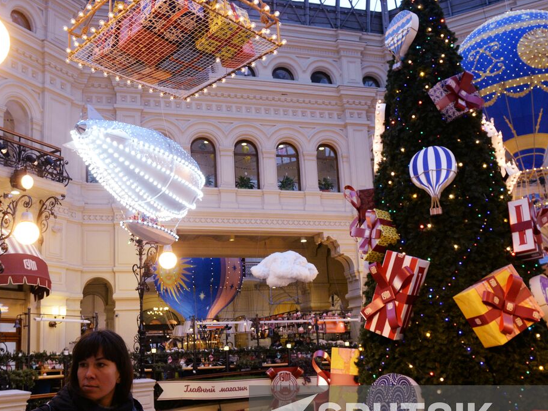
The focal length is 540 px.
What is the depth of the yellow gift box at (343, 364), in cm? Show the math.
Opposite edges: (344, 347), (344, 385)
Actual span ≈ 35.9 cm
Span in pixels = 385 − 347 = 38 px
Distance = focal length × actual span / span in pixels = 540 × 35.9 / 38 = 510.2 cm
